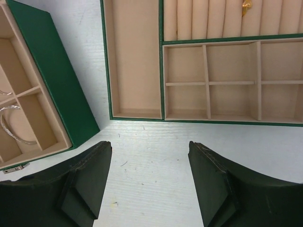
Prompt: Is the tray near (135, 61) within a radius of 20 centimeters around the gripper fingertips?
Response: Yes

